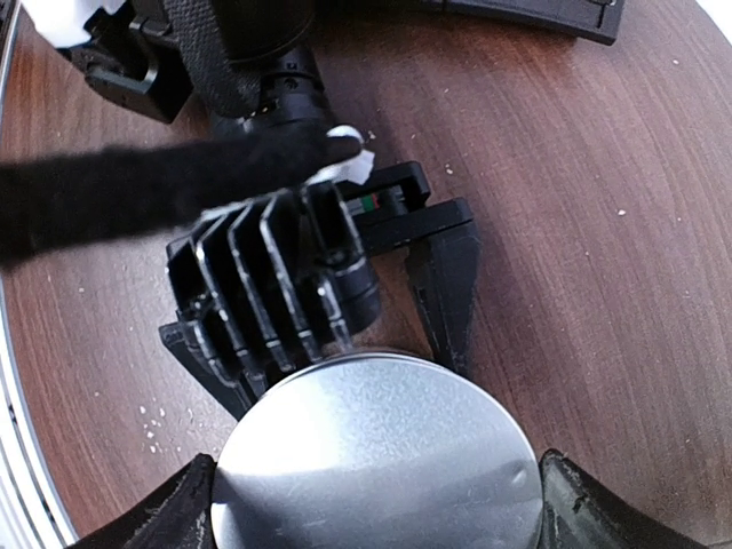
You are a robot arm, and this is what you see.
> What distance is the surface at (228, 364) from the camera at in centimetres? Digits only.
10.2
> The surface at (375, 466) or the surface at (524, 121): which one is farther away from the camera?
surface at (524, 121)
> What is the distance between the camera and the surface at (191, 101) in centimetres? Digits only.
21.5
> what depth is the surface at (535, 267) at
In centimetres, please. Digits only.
19.8
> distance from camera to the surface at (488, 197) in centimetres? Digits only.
20.4
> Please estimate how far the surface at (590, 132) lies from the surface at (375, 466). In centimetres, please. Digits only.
23.5
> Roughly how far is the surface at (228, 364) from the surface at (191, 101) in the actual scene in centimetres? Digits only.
19.2
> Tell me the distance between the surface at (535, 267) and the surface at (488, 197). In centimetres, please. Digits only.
4.6
